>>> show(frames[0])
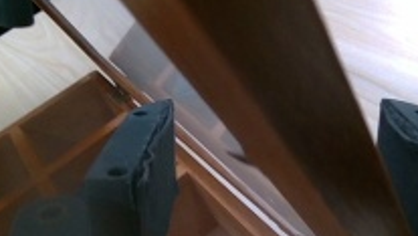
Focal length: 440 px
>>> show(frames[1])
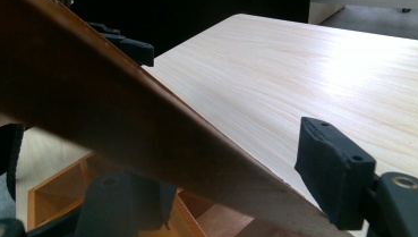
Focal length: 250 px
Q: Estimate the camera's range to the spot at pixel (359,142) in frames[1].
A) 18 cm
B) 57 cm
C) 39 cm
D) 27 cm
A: D)
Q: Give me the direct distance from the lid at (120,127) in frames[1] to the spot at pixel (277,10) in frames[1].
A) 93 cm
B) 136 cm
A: B)
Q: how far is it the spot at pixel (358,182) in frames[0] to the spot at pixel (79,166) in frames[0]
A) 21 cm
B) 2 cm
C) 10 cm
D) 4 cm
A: A)
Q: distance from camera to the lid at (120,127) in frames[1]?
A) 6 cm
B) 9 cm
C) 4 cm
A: C)
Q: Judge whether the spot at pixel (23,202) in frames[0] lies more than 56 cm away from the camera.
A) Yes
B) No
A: B)
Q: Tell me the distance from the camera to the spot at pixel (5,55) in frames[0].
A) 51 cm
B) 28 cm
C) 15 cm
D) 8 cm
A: A)
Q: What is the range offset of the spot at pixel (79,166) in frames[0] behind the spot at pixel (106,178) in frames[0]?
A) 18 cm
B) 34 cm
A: A)
